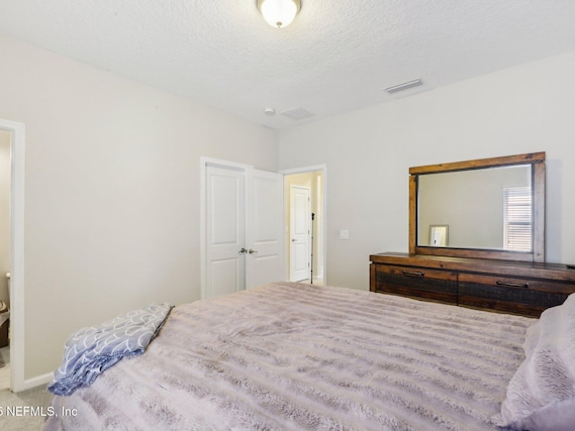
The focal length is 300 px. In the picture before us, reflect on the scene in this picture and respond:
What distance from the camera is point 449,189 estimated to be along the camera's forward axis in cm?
314

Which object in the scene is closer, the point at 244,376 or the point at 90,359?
the point at 244,376

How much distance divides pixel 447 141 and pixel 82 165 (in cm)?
356

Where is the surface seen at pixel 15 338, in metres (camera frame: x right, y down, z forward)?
(-2.10, 0.95, 2.34)

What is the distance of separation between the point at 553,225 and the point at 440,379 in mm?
2455

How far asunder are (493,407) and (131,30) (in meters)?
2.95

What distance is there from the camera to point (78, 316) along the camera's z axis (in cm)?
265

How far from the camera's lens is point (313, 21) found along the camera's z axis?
2.14 m

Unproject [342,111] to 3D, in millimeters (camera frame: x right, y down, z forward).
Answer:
(707, -1349, 3896)

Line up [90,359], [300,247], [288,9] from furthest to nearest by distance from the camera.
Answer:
[300,247] > [288,9] > [90,359]

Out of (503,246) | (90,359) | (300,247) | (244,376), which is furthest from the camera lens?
(300,247)

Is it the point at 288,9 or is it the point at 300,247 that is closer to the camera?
the point at 288,9

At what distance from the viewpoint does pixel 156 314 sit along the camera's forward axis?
1683 millimetres

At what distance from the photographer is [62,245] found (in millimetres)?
2563

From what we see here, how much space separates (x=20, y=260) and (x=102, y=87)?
165cm

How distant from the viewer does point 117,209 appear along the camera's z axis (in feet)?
9.54

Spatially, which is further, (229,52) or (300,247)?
(300,247)

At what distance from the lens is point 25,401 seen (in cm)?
223

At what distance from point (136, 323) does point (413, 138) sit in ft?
10.5

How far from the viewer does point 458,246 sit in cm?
304

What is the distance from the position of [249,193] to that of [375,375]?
330 centimetres

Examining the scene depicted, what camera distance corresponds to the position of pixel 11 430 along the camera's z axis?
1.91 m

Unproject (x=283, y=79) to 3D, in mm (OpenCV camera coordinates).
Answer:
(-40, -1363, 3008)
